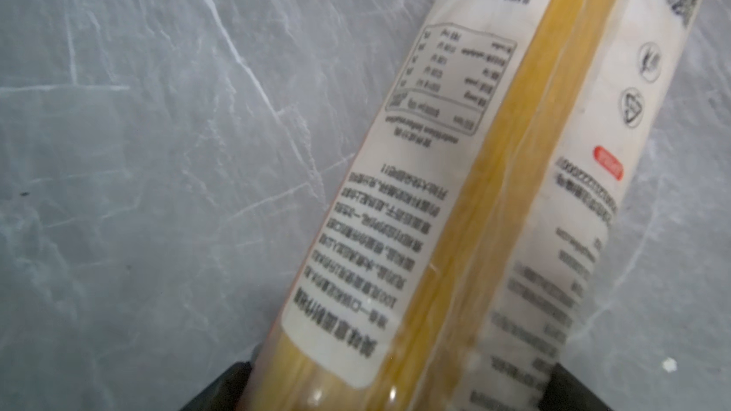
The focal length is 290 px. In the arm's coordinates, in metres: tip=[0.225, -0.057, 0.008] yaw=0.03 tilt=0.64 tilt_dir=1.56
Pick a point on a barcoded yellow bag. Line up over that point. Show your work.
Barcoded yellow bag: at (407, 357)
Spot straight below the gripper: (395, 381)
Offset right in the picture ≈ 0.001 m
Offset up in the picture ≈ 0.015 m
Picture right, in the arm's axes = (cos(yaw), sin(yaw)) = (cos(0.03), sin(0.03)) = (1.000, 0.030)
Picture up, in the arm's axes = (-sin(yaw), cos(yaw)) = (-0.030, 1.000)
Move = offset right × picture right + offset up × picture up = 0.001 × (1.000, 0.030) + 0.015 × (-0.030, 1.000) = (0.001, 0.015) m
New position = tip + move = (0.225, -0.057) + (0.001, 0.015) = (0.226, -0.042) m
Length of the move = √(0.001² + 0.015²) = 0.015 m
Lined up already (within 0.02 m)? 0.015 < 0.02, so yes
